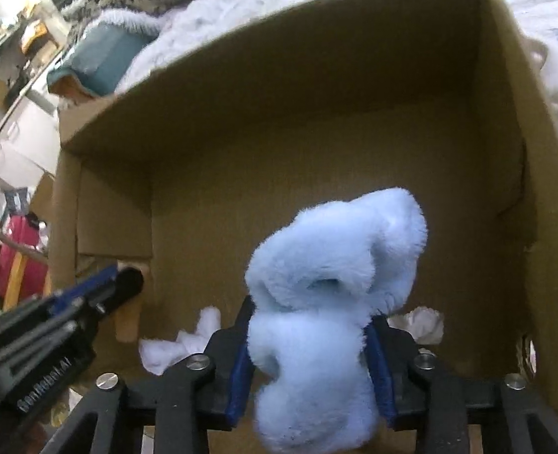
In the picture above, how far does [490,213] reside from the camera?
0.14 m

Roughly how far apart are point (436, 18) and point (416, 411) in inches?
5.52

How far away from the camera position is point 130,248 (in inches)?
9.66

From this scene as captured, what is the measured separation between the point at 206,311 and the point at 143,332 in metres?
0.08

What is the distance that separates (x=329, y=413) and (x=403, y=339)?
33 mm

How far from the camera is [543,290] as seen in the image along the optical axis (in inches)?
3.05

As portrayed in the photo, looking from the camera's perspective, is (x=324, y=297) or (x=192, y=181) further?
(x=192, y=181)

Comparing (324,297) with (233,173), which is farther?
(233,173)

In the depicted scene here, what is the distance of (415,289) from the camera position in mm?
160

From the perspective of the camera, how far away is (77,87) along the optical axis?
0.41 m

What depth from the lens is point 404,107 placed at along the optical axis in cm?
17.0

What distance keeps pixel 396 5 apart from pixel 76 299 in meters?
0.20

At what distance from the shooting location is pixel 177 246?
252 millimetres

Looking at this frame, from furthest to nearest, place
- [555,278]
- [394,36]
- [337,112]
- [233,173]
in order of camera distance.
[233,173] > [337,112] > [394,36] > [555,278]

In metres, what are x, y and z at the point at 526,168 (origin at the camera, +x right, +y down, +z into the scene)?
(0.090, -0.022, 0.084)

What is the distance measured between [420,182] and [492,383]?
5.09 inches

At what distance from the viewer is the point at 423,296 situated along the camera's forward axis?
157 millimetres

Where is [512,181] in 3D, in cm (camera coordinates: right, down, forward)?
(10.0, -2.0, 10.3)

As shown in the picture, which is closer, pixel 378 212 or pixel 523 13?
pixel 378 212

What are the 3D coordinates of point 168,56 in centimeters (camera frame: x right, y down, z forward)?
(-20.2, -29.6, 45.5)

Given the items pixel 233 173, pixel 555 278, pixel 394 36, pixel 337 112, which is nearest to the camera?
pixel 555 278

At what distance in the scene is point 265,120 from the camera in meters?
0.19

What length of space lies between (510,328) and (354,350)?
106 millimetres
